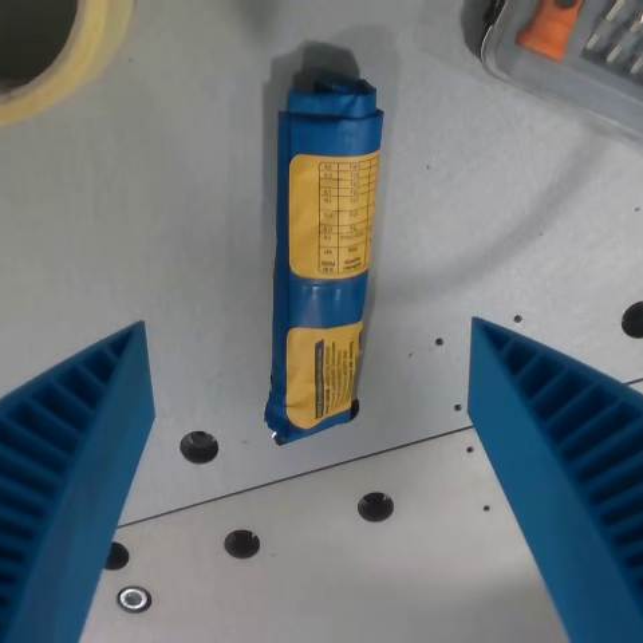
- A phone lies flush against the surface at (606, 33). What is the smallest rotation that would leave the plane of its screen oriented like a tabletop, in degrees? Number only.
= 16
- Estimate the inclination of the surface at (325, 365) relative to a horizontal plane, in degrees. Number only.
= 14
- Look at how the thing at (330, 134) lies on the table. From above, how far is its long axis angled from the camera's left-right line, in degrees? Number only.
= 87
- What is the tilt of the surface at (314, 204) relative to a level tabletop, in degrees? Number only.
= 14
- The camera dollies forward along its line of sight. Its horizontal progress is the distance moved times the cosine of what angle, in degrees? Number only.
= 65
